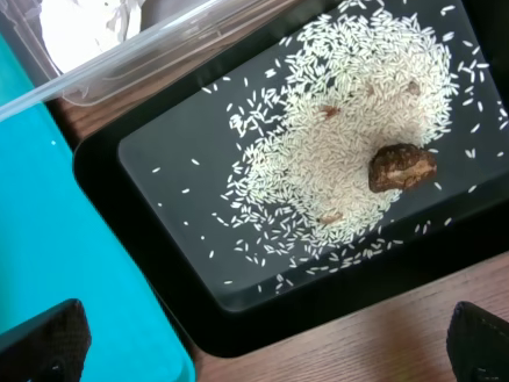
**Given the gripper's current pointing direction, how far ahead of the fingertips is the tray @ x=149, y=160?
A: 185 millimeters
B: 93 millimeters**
A: 185 millimeters

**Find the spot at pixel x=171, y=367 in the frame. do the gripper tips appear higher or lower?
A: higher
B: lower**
A: higher

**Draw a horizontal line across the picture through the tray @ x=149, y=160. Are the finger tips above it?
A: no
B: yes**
A: no

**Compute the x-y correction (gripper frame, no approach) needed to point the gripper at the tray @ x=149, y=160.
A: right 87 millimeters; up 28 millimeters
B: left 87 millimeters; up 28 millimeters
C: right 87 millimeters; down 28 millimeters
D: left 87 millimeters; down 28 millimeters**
D: left 87 millimeters; down 28 millimeters

